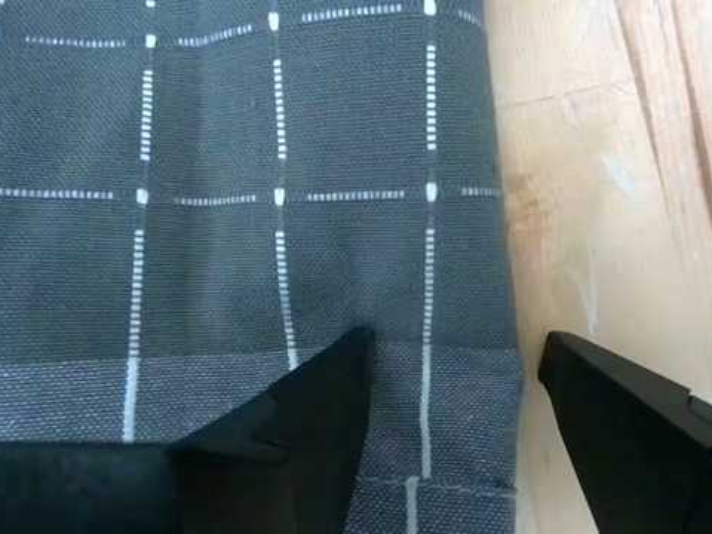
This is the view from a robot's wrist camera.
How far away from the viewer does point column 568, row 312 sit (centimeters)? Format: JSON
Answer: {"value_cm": 9.9}
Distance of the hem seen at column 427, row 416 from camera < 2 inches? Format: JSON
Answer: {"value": false}
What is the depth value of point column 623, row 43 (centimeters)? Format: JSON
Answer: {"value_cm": 10.1}
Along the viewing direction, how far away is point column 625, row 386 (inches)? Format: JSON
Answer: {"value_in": 2.8}
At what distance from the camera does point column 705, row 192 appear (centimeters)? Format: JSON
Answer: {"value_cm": 9.6}
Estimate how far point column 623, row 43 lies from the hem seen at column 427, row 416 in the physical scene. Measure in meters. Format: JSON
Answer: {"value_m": 0.092}
